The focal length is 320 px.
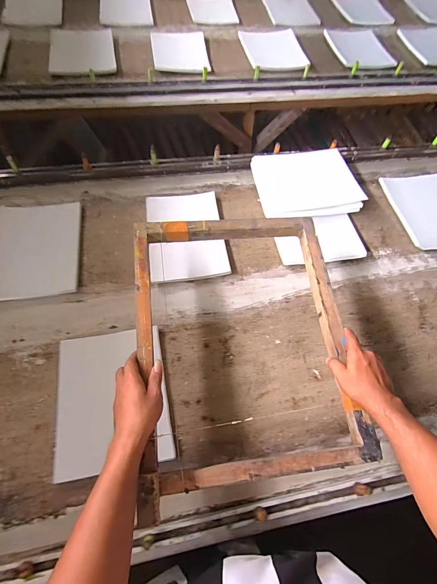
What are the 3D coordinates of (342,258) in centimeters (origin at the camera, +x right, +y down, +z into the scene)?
(31.0, -8.5, 79.1)

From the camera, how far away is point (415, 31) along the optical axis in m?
1.271

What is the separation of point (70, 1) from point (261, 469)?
1694 millimetres

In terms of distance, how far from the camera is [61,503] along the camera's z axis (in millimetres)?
557

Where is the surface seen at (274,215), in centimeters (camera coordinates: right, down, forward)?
(15.4, -21.2, 87.1)

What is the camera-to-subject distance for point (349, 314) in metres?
0.771

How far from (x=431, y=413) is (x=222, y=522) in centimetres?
48.5

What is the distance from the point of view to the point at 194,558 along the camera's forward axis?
1.846 ft

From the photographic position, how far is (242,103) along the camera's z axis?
43.91 inches

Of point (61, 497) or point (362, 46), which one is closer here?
point (61, 497)

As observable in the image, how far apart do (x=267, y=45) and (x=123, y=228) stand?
0.958 metres

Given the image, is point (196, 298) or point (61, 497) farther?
point (196, 298)

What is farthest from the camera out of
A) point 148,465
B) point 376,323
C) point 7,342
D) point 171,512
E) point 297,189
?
point 297,189

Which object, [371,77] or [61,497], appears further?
[371,77]

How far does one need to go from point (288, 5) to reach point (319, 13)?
0.445 feet

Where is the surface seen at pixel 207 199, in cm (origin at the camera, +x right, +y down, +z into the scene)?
(-3.1, -25.4, 87.1)

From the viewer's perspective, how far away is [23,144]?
1.221 metres

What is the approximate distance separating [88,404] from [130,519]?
0.887 feet

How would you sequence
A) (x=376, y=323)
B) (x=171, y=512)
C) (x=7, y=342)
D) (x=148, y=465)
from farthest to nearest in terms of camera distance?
(x=376, y=323) > (x=7, y=342) > (x=171, y=512) > (x=148, y=465)

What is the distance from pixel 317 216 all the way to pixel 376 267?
206mm

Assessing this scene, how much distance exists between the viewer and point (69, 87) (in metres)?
1.033

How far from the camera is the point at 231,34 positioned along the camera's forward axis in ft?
4.006

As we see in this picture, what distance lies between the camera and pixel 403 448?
449 mm
